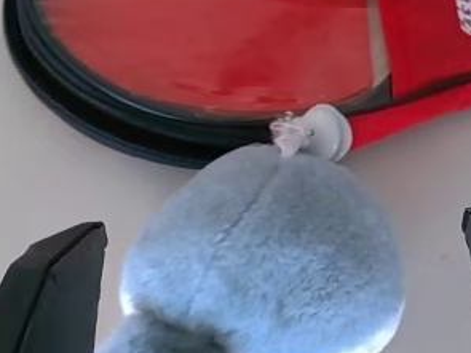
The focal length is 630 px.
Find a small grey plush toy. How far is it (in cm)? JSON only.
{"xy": [262, 293], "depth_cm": 16.3}
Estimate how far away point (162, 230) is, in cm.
18.3
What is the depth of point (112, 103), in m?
0.252
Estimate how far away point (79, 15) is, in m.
0.276
